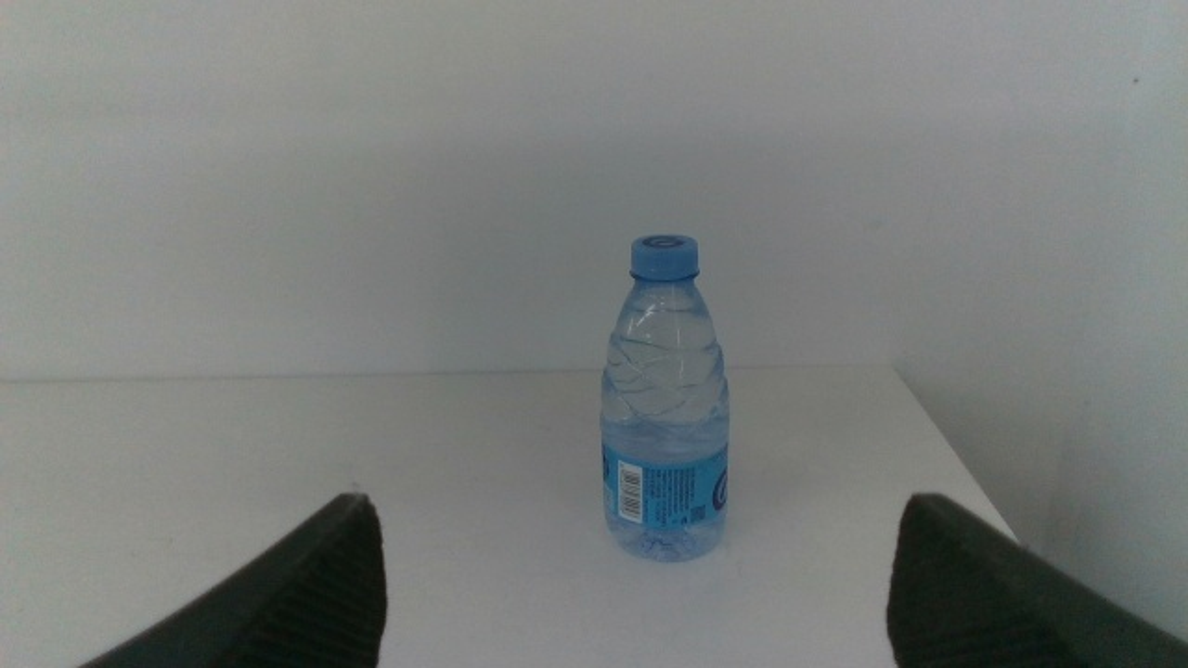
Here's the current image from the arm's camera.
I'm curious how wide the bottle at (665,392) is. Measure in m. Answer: Roughly 0.060m.
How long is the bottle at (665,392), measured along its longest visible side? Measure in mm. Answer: Best guess, 162mm.
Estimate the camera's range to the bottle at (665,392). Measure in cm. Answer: Approximately 39.3cm.
